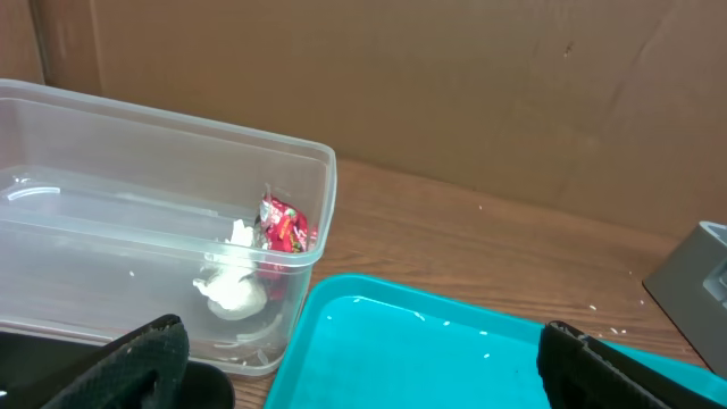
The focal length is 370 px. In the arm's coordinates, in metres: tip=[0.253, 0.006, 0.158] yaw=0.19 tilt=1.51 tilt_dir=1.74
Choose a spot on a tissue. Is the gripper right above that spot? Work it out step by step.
Tissue: pixel (235, 289)
Spot straight below the gripper: below the picture
Error right in the picture ~ -0.063 m
Error up in the picture ~ 0.134 m
Picture right, in the arm's axes = (cos(yaw), sin(yaw)) = (cos(0.19), sin(0.19)) = (0.982, 0.189)
Picture up, in the arm's axes = (-sin(yaw), cos(yaw)) = (-0.189, 0.982)
Move = error right * picture right + error up * picture up = -0.063 * (0.982, 0.189) + 0.134 * (-0.189, 0.982) = (-0.087, 0.120) m
Target = tip + move = (0.253, 0.006) + (-0.087, 0.120) = (0.166, 0.126) m
Distance to move = sqrt((-0.087)**2 + 0.120**2) = 0.148 m
Lined up (within 0.02 m)? 0.148 >= 0.02, so no
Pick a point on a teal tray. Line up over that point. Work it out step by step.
Teal tray: pixel (454, 352)
Spot straight below the gripper: below the picture
Error right in the picture ~ 0.122 m
Error up in the picture ~ 0.147 m
Picture right, in the arm's axes = (cos(yaw), sin(yaw)) = (cos(0.19), sin(0.19)) = (0.982, 0.189)
Picture up, in the arm's axes = (-sin(yaw), cos(yaw)) = (-0.189, 0.982)
Move = error right * picture right + error up * picture up = 0.122 * (0.982, 0.189) + 0.147 * (-0.189, 0.982) = (0.092, 0.167) m
Target = tip + move = (0.253, 0.006) + (0.092, 0.167) = (0.345, 0.173) m
Distance to move = sqrt(0.092**2 + 0.167**2) = 0.191 m
Lined up already (within 0.02 m)? 0.191 >= 0.02, so no
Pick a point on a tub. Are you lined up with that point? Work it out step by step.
Tub: pixel (115, 170)
Spot straight below the gripper: below the picture
Error right in the picture ~ -0.232 m
Error up in the picture ~ 0.282 m
Picture right, in the arm's axes = (cos(yaw), sin(yaw)) = (cos(0.19), sin(0.19)) = (0.982, 0.189)
Picture up, in the arm's axes = (-sin(yaw), cos(yaw)) = (-0.189, 0.982)
Move = error right * picture right + error up * picture up = -0.232 * (0.982, 0.189) + 0.282 * (-0.189, 0.982) = (-0.281, 0.233) m
Target = tip + move = (0.253, 0.006) + (-0.281, 0.233) = (-0.028, 0.239) m
Distance to move = sqrt((-0.281)**2 + 0.233**2) = 0.365 m
Lined up (within 0.02 m)? 0.365 >= 0.02, so no
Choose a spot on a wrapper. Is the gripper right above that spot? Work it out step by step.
Wrapper: pixel (285, 223)
Spot straight below the gripper: below the picture
Error right in the picture ~ -0.047 m
Error up in the picture ~ 0.248 m
Picture right, in the arm's axes = (cos(yaw), sin(yaw)) = (cos(0.19), sin(0.19)) = (0.982, 0.189)
Picture up, in the arm's axes = (-sin(yaw), cos(yaw)) = (-0.189, 0.982)
Move = error right * picture right + error up * picture up = -0.047 * (0.982, 0.189) + 0.248 * (-0.189, 0.982) = (-0.093, 0.235) m
Target = tip + move = (0.253, 0.006) + (-0.093, 0.235) = (0.160, 0.241) m
Distance to move = sqrt((-0.093)**2 + 0.235**2) = 0.253 m
Lined up (within 0.02 m)? 0.253 >= 0.02, so no
